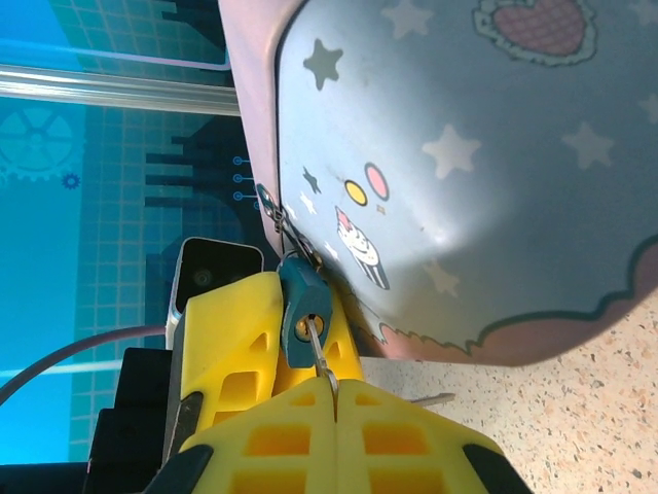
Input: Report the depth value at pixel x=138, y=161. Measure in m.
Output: 0.748 metres.
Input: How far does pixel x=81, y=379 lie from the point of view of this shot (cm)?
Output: 66.4 centimetres.
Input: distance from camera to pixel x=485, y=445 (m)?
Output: 0.063 metres.
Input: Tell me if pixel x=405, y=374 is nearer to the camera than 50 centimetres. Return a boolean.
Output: True
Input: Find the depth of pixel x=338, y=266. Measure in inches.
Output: 4.2 inches.
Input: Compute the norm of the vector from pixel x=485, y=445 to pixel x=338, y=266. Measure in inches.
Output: 2.2 inches.
